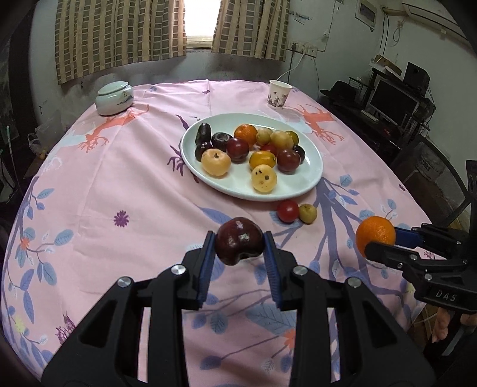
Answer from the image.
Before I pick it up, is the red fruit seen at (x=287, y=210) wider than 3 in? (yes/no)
no
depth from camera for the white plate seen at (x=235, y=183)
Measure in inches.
approximately 11.1 in
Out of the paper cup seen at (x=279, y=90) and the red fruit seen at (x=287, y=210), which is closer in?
the red fruit
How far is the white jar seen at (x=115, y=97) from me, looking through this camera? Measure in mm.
approximately 404 mm
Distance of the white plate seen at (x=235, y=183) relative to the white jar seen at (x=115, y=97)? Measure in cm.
approximately 46.5 cm
